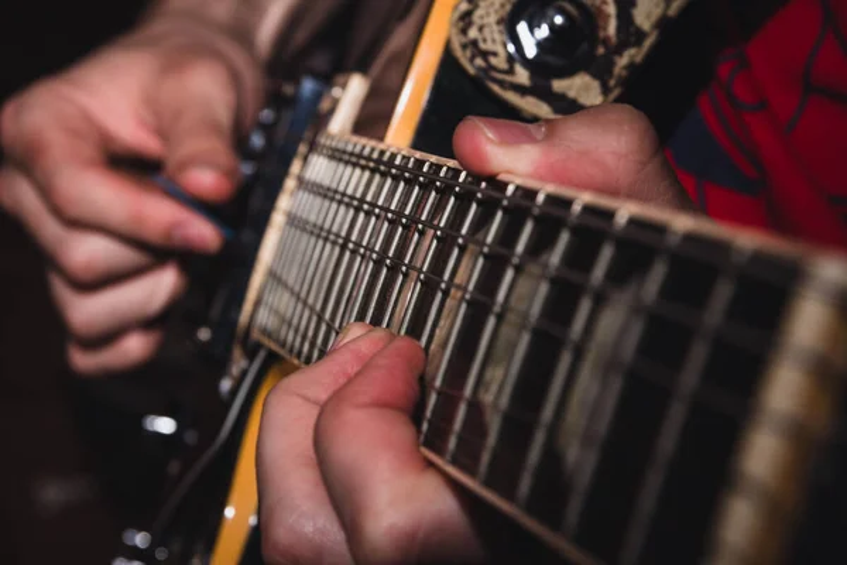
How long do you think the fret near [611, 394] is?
44 millimetres
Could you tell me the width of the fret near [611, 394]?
2 millimetres
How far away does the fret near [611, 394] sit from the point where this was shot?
110 millimetres
